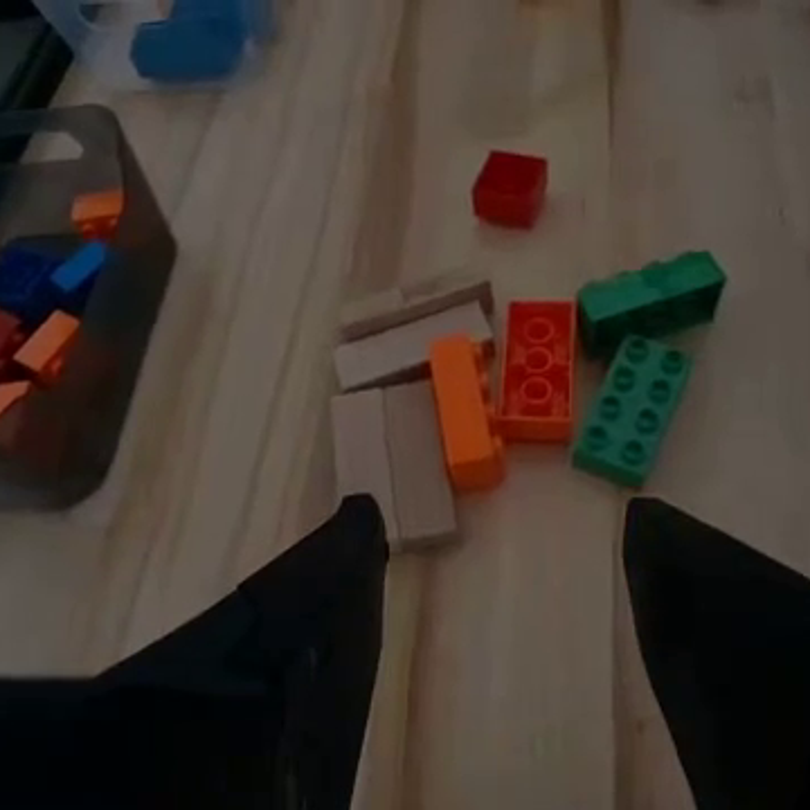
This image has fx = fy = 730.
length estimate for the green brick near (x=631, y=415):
7 cm
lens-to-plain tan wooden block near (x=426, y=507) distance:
31 cm
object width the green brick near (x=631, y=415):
3 cm
